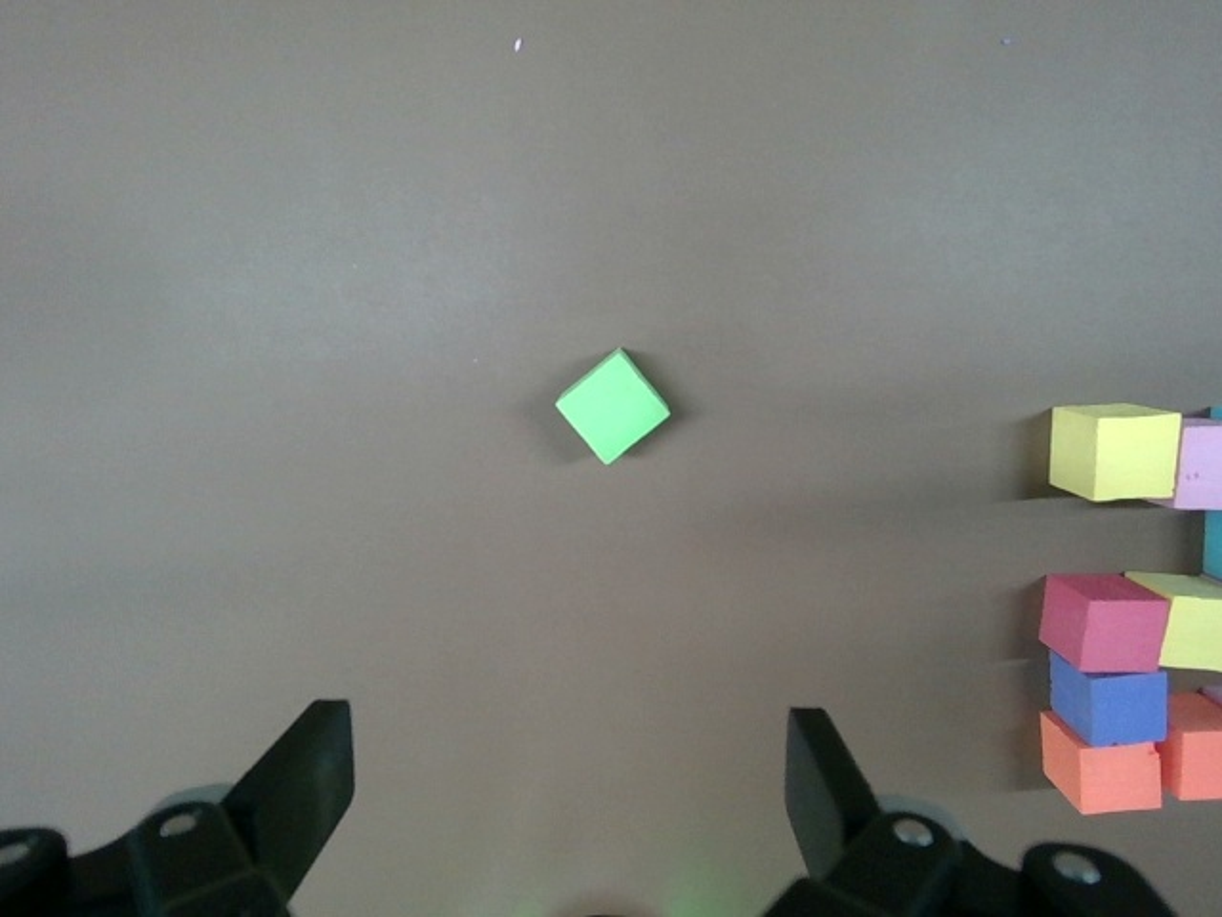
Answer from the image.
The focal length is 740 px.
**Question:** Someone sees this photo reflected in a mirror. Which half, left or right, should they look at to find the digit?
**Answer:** Left

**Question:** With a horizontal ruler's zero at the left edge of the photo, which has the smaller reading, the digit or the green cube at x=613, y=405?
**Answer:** The green cube

